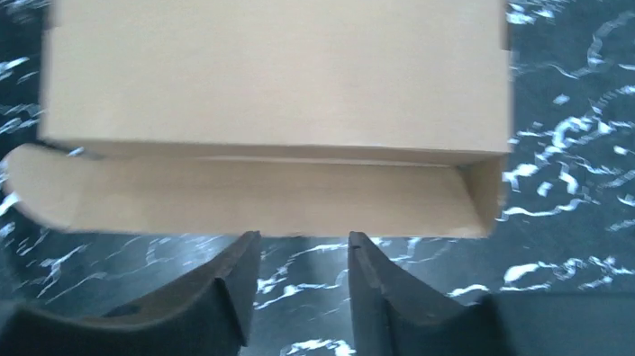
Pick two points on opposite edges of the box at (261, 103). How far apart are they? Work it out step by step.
True size ≈ 25.7 cm
Opposite edges: (44, 103), (509, 105)
Size in the image = √((509 - 44)² + (105 - 103)²) = 465 px
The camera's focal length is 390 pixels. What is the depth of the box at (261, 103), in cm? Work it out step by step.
Depth = focal length × true size / size in the image = 390 × 25.7 / 465 = 21.6 cm
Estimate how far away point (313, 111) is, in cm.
21.6
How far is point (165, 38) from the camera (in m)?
0.213
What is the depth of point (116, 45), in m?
0.211
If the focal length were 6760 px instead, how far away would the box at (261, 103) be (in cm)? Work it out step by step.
Depth = focal length × true size / size in the image = 6760 × 25.7 / 465 = 373.6 cm
